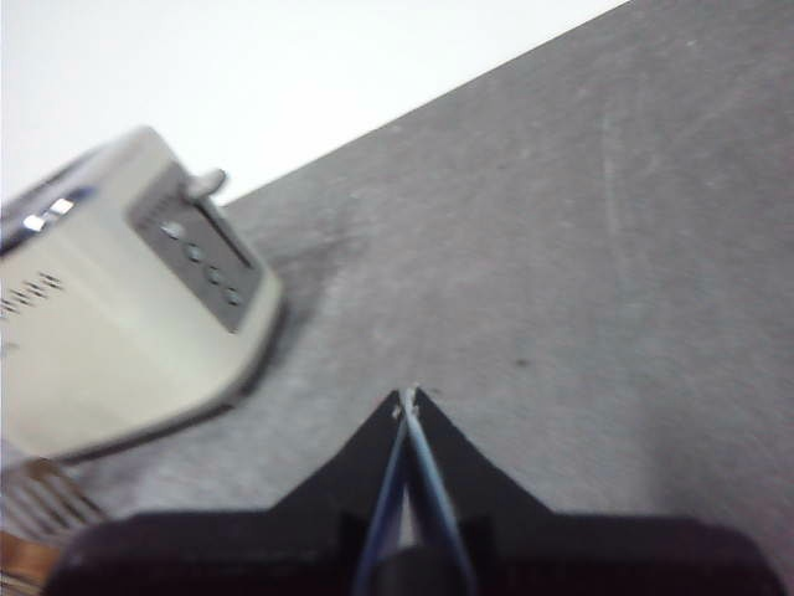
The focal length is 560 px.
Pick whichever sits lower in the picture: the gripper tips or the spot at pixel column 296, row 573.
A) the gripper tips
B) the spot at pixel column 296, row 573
B)
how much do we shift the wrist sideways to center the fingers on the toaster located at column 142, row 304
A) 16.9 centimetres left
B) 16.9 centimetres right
A)
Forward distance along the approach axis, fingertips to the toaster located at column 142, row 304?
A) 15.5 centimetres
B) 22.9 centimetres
B)
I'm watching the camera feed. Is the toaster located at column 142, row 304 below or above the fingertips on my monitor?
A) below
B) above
B)
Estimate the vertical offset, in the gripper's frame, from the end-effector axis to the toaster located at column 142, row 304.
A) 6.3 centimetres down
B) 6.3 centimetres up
A)
